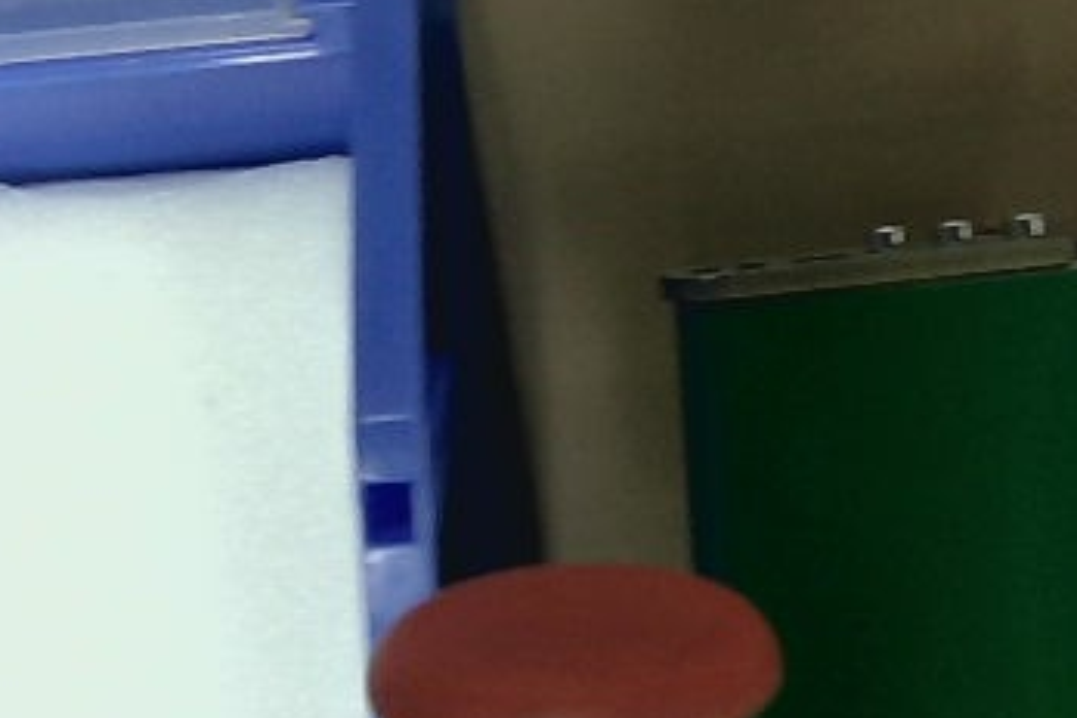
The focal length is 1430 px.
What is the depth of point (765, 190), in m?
0.361
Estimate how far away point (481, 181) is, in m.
0.361
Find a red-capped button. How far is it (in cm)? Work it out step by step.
Pixel: (580, 679)
Edges: (369, 680), (778, 680)
Apparent size = 778 - 369 = 409 px
Actual size ≈ 4.2 cm
Distance = focal length * actual size / apparent size = 1430 * 4.2 / 409 = 14.7 cm
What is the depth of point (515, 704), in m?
0.138
